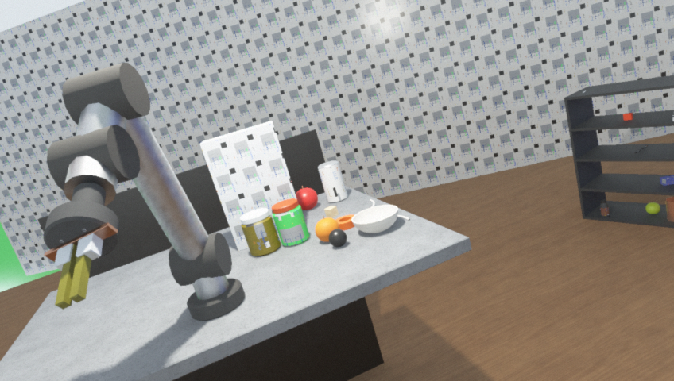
camera range to the can seen at <332, 182>: 1.43 m
range to the ball seen at <337, 237>: 1.06 m
distance from camera to the jar seen at <260, 232>: 1.15 m
the surface at <584, 356> camera distance: 1.75 m
lens-to-surface at <350, 307> distance: 1.95 m
the surface at <628, 122> distance from lens: 2.49 m
depth to the surface at <445, 265>: 2.76 m
nearest pick (the surface at <307, 214>, the surface at <246, 231>): the surface at <246, 231>
